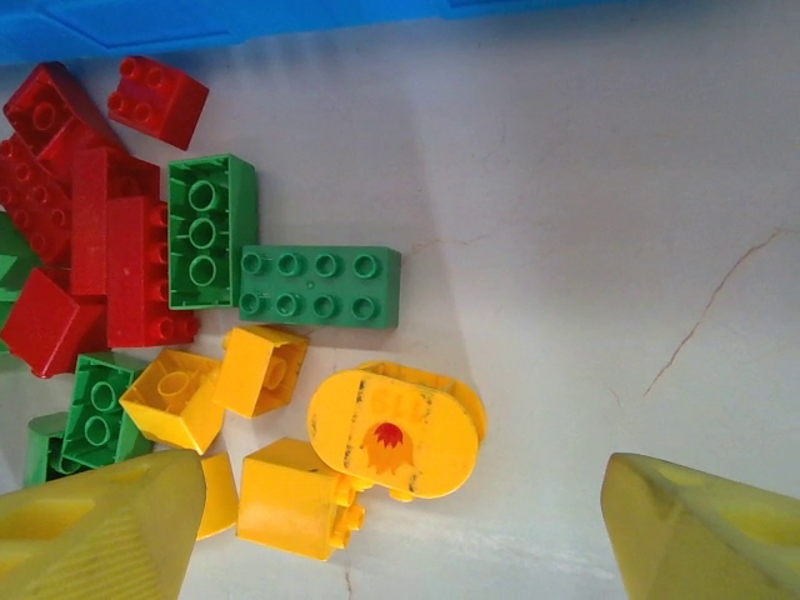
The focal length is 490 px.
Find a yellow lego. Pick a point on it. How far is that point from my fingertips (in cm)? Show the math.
Where the fingertips would meet: at (404, 475), depth ~ 9.4 cm
Yellow lego: at (298, 506), depth ~ 18.0 cm
Ahead = object depth - fingertip depth = 18.0 - 9.4 = 8.6 cm
Right of the fingertips ~ -3.8 cm
Down from the fingertips ~ 4.3 cm
Straight-line distance = sqrt(ahead**2 + right**2 + down**2) = sqrt(8.6**2 + (-3.8)**2 + 4.3**2) = 10.3 cm
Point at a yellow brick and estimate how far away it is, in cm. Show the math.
Position in the image: (168, 403)
Edge pixels: (133, 386), (223, 411)
Span in pixels = sqrt((223 - 133)**2 + (411 - 386)**2) = 93 px
Actual span ~ 3.9 cm
Distance = focal length * actual span / span in pixels = 490 * 3.9 / 93 = 20.5 cm
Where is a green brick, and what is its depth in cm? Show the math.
Position in the image: (338, 286)
Edge pixels: (242, 283), (399, 288)
Span in pixels = sqrt((399 - 242)**2 + (288 - 283)**2) = 157 px
Actual span ~ 6.5 cm
Distance = focal length * actual span / span in pixels = 490 * 6.5 / 157 = 20.3 cm
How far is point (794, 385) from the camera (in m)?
0.17
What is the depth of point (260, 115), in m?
0.22
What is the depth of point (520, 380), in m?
0.19
